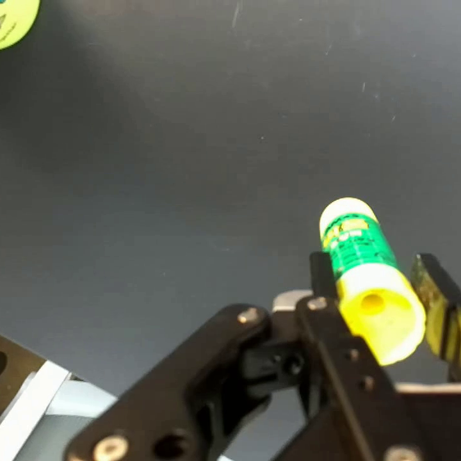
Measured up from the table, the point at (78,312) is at 0.0 centimetres.
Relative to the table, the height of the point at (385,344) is 19.5 centimetres.
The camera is 32.4 centimetres above the table.
